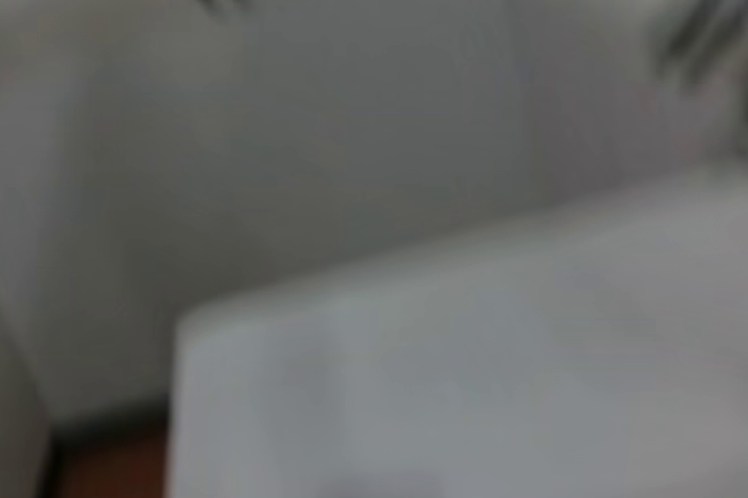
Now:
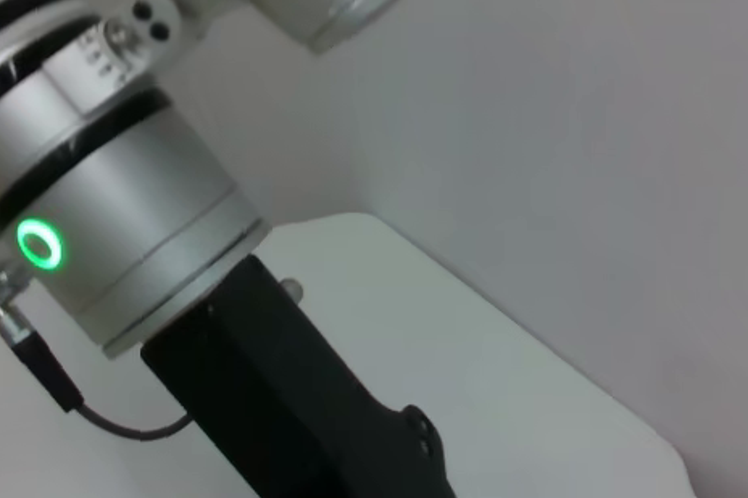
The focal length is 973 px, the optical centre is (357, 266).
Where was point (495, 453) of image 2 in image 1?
out of view
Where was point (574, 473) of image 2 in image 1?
out of view
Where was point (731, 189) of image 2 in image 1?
out of view
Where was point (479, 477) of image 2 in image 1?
out of view
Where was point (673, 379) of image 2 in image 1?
out of view
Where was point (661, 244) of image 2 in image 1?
out of view
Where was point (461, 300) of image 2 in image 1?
out of view
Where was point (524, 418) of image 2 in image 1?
out of view
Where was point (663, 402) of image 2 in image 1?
out of view
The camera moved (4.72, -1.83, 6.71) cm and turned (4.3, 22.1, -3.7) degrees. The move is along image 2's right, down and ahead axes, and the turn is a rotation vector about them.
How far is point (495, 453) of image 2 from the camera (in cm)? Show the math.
In image 1: out of view, so can't triangulate
Depth ≈ 54.9 cm
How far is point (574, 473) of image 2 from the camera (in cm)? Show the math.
In image 1: out of view, so can't triangulate
Depth ≈ 53.7 cm
